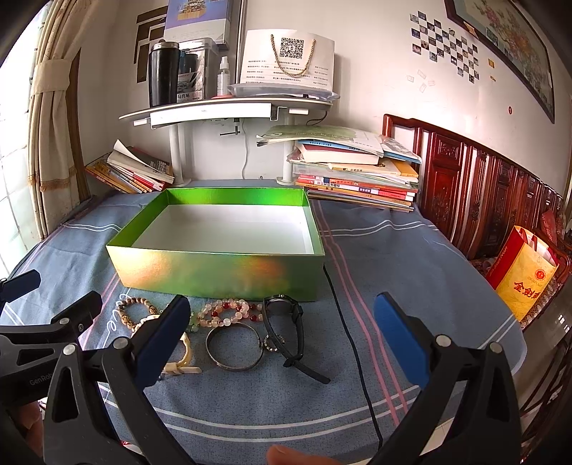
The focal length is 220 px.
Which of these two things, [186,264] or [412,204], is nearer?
[186,264]

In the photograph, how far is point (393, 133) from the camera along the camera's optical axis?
2.124 feet

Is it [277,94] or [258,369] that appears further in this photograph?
[277,94]

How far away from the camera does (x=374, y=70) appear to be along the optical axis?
53.2cm

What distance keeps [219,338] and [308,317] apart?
0.341 ft

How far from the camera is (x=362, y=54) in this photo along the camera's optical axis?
0.503 m

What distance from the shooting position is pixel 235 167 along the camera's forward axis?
2.257ft

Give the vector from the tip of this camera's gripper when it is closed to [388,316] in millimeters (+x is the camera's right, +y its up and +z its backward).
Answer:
(48, -2, 41)

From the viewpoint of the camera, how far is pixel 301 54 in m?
0.415

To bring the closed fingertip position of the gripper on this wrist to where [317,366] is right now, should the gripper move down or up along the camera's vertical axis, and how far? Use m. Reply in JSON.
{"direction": "down", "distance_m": 0.096}

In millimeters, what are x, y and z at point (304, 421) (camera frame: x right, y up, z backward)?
(19, -163, -138)

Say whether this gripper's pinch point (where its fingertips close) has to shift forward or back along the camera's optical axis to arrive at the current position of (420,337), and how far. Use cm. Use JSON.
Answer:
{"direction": "back", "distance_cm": 6.4}

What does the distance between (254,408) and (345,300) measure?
171mm

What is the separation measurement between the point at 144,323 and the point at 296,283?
187 mm

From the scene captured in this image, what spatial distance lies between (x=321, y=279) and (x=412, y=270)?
0.522ft

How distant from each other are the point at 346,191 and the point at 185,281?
0.414 m

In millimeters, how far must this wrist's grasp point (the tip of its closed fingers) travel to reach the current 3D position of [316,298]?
152

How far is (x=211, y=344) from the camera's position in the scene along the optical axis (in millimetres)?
203

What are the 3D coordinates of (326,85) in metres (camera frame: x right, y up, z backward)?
(0.116, 0.387, -0.479)

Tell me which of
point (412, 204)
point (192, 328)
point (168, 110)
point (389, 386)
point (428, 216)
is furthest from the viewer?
point (428, 216)

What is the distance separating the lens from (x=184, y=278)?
240mm

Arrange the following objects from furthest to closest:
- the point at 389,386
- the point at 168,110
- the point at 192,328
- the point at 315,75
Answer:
the point at 315,75 → the point at 168,110 → the point at 192,328 → the point at 389,386

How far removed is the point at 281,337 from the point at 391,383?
5.09 inches

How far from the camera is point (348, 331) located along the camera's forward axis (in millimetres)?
223

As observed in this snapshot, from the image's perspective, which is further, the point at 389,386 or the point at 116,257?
the point at 116,257

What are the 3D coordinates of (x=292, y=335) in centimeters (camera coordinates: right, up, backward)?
(1.1, -11.2, -22.1)

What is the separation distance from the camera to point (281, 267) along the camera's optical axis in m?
0.231
